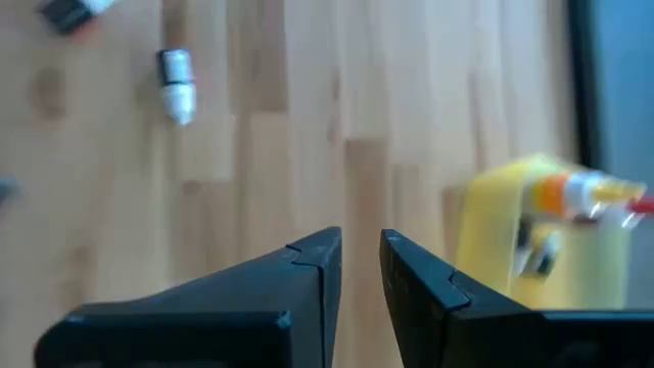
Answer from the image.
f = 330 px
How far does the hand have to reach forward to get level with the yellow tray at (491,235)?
Something like 5.5 inches.

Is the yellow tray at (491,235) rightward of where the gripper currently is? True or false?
True

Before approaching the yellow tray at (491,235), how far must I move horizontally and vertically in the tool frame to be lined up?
Shift 4.6 inches to the right and 3.0 inches down.

